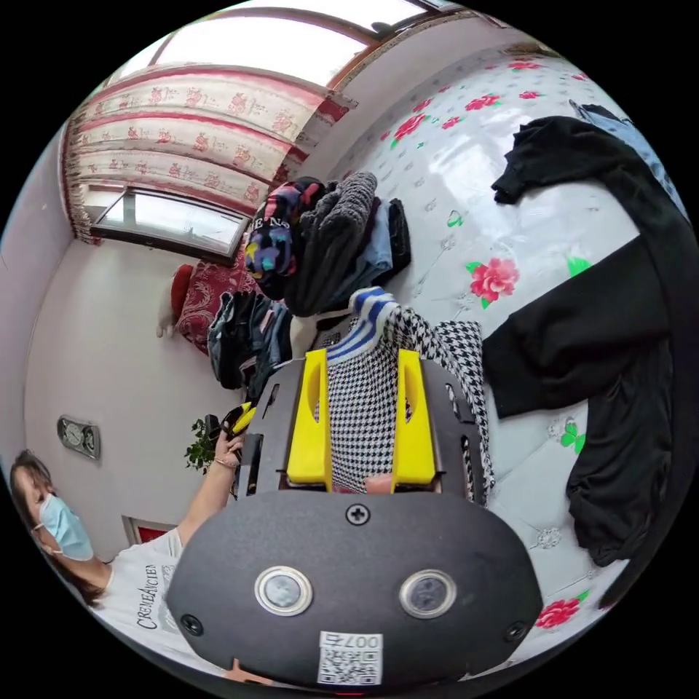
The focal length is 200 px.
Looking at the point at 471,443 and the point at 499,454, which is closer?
the point at 471,443

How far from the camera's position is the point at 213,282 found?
45.93 inches

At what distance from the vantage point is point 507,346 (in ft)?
0.686

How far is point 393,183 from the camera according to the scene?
514mm

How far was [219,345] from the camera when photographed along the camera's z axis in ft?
1.951

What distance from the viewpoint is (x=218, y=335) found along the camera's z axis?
57.9cm

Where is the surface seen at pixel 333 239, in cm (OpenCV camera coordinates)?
(-2.8, -23.1, 36.2)

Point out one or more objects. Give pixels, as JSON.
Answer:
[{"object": "black garment", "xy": [582, 341]}, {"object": "white flowered bed cover", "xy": [452, 175]}, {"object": "white T-shirt", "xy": [141, 582]}]

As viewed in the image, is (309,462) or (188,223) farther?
(188,223)

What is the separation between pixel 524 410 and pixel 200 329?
1545 mm

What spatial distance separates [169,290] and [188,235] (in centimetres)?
42.5

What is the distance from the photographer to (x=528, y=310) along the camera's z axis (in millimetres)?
185

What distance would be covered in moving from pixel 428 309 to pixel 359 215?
21.0 cm

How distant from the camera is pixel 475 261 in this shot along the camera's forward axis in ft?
0.909

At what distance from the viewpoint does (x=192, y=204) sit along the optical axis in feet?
3.434

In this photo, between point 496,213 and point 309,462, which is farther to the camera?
point 496,213

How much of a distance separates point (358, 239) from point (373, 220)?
0.337ft

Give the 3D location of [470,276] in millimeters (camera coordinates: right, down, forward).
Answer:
(200, -132, 284)
